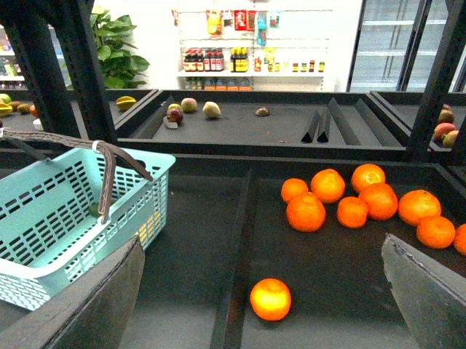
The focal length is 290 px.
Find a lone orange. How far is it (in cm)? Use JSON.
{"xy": [269, 298], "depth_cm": 51.0}
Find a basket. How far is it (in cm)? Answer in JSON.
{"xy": [44, 219], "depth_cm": 65.4}
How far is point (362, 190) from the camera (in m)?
0.810
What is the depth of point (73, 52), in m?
0.808
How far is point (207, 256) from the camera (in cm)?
66.2
